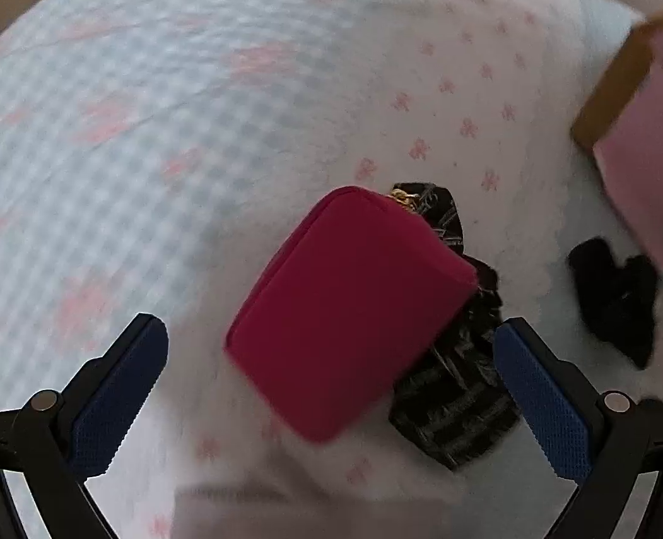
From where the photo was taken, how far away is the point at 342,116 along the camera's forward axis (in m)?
0.229

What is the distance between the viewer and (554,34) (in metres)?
0.250

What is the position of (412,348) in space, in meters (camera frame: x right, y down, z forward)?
(0.029, 0.029, 0.135)

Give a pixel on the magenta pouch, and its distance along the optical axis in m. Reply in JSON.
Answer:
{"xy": [350, 308], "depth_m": 0.134}

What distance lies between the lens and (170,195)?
221 mm

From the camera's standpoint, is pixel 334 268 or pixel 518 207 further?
pixel 518 207

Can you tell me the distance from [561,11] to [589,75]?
3.64 inches

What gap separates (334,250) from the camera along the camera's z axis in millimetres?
132

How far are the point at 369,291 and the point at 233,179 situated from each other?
0.431ft

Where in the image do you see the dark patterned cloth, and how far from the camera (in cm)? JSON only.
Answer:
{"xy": [451, 409], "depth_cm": 15.5}

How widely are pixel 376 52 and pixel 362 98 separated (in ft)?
0.148

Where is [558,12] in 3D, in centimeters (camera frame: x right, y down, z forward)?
(22.0, -23.6, 26.2)

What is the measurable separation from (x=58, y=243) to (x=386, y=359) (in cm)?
21.4

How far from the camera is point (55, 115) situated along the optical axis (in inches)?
8.73

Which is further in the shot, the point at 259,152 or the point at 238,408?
the point at 259,152

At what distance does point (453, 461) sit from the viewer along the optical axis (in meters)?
0.157

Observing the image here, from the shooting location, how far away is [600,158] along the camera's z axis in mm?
195

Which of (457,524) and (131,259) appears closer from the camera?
(457,524)

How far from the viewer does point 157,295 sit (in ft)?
0.674
